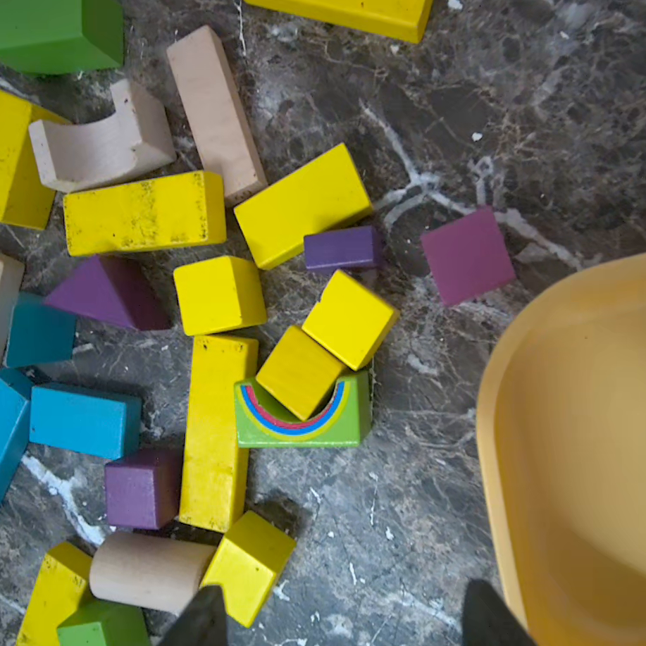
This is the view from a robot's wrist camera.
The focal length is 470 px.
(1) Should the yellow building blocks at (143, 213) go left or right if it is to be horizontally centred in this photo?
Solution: right
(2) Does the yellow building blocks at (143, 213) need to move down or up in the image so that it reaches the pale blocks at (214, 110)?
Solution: up
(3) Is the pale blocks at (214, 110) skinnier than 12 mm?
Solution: no
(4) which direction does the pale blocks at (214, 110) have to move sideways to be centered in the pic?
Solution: right
